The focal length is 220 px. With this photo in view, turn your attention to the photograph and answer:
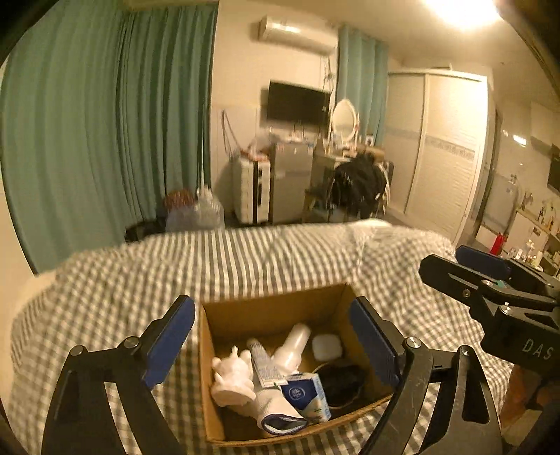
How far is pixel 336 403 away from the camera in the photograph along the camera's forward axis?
0.726 ft

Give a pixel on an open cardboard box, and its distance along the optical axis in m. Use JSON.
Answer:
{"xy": [269, 308], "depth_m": 0.293}

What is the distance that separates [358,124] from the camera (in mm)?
2183

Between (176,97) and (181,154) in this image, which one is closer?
(176,97)

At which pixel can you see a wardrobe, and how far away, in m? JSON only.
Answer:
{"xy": [441, 150], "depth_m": 1.662}

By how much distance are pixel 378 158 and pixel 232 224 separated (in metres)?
1.740

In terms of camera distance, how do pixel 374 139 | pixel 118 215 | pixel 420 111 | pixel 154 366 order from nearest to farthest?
pixel 154 366, pixel 118 215, pixel 420 111, pixel 374 139

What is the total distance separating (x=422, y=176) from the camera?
6.558 feet

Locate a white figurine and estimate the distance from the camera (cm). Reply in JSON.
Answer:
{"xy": [232, 379], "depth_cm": 19.4}

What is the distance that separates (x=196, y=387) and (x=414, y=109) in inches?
118.06

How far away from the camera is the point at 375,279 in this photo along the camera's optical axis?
1.321 ft

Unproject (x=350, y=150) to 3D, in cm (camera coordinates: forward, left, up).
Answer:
(213.1, -87.8, 98.8)

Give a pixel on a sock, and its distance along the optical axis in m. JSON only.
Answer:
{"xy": [276, 412], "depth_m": 0.164}

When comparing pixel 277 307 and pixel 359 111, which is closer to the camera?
pixel 277 307

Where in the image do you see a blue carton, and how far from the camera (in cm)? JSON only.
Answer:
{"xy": [308, 393], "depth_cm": 20.6}

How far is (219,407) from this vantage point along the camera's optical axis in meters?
0.208

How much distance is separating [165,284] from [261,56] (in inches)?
90.10

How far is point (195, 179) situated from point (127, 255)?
1.891 m

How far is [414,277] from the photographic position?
382 mm

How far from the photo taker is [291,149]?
181.5 cm

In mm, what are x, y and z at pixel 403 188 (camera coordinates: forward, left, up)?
(2320, -1676, 644)

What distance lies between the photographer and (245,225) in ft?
6.654

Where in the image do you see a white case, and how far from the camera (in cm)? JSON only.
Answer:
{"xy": [326, 346], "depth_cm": 30.6}
